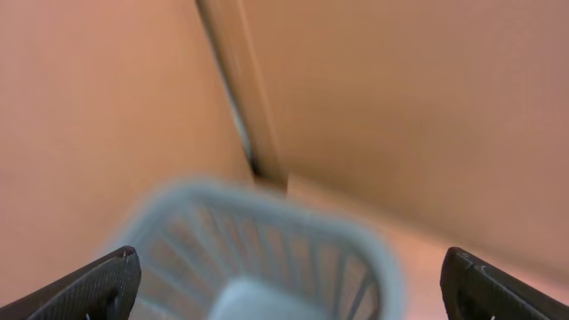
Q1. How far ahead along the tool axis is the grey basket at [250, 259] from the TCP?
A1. 0.276 m

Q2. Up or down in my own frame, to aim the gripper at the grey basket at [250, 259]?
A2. down

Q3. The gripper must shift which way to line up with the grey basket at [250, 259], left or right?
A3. left

